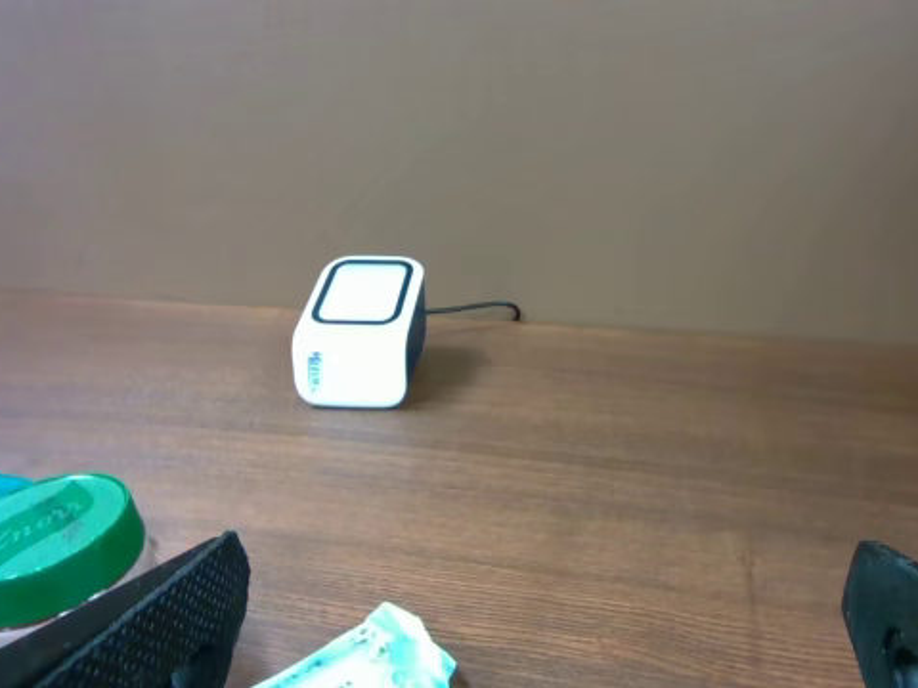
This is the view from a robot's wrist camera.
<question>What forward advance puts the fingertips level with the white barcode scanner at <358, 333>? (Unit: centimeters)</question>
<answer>Approx. 36.6 cm.</answer>
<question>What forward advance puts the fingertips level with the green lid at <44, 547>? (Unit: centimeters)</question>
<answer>Approx. 11.2 cm.</answer>
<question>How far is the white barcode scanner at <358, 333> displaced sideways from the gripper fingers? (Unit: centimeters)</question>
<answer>Maybe 14.8 cm left.</answer>
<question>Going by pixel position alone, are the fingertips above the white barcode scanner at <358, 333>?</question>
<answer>No.</answer>
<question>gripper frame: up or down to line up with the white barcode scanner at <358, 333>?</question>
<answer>Go down.</answer>
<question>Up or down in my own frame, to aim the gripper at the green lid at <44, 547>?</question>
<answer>Go down.</answer>
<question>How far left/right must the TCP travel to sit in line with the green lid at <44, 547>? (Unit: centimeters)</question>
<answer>Estimate: 19.7 cm left.</answer>
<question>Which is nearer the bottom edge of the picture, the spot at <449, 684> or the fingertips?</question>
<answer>The spot at <449, 684> is closer to the bottom edge than the fingertips.</answer>
